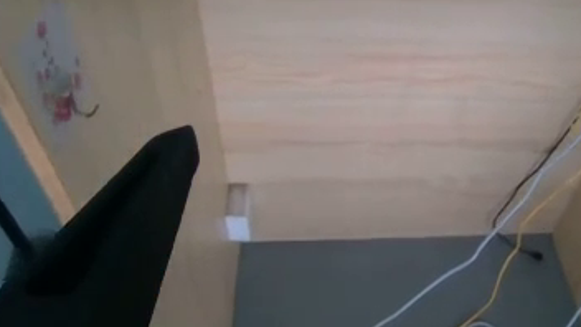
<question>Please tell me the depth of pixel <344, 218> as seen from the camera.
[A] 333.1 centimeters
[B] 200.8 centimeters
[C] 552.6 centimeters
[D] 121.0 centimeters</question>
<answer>[D]</answer>
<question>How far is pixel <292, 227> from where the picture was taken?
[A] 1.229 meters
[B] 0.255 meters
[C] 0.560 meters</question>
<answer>[A]</answer>
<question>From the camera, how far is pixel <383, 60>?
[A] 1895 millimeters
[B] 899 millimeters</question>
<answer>[B]</answer>
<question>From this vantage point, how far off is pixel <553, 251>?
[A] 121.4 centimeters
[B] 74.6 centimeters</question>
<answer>[A]</answer>
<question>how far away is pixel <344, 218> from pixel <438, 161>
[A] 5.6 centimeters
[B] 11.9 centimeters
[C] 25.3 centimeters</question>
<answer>[C]</answer>
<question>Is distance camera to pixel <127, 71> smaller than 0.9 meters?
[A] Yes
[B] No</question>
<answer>[A]</answer>
